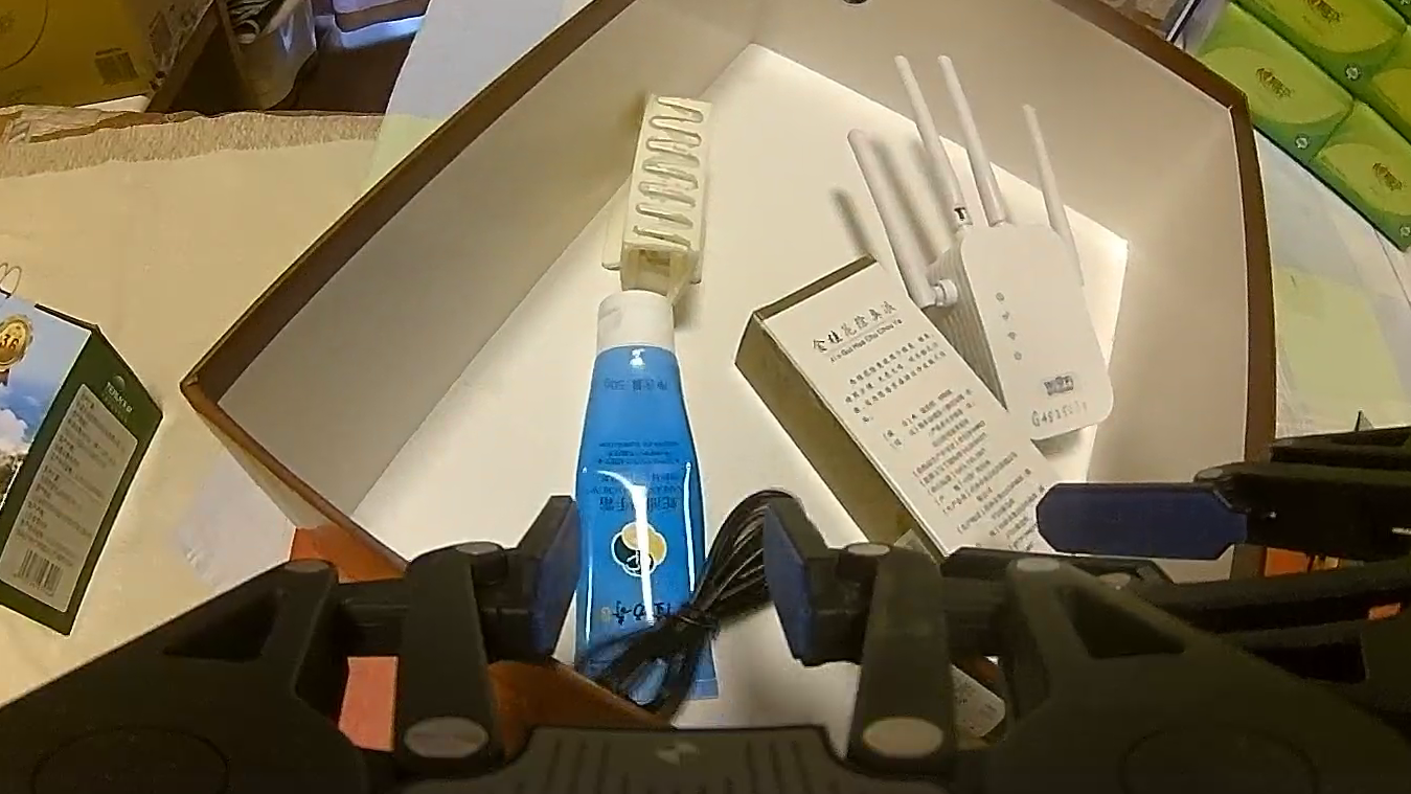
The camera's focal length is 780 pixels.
Before I do anything, I need to know how wide the blue tube is. Reply in plain English. About 40 millimeters, judging by the image.
Roughly how long would you say the blue tube is? Reply in plain English. I'd guess 116 millimeters.
What's the camera's distance to the green milk carton box located at x=24, y=385? Reply in plain English. Looks like 386 millimeters.
depth of the blue tube
Reply in plain English. Roughly 250 millimeters.
